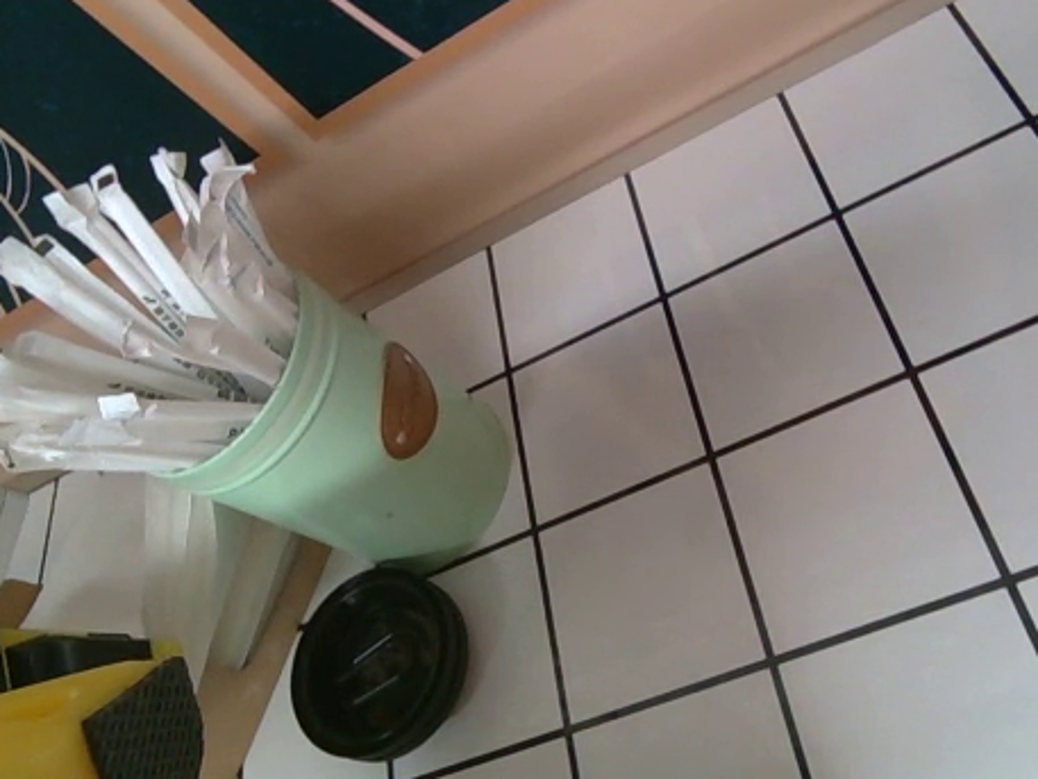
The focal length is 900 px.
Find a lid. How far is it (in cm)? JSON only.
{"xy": [378, 662], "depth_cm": 44.7}
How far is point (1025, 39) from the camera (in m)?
0.450
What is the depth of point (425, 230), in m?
0.592
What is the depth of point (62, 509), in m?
0.663
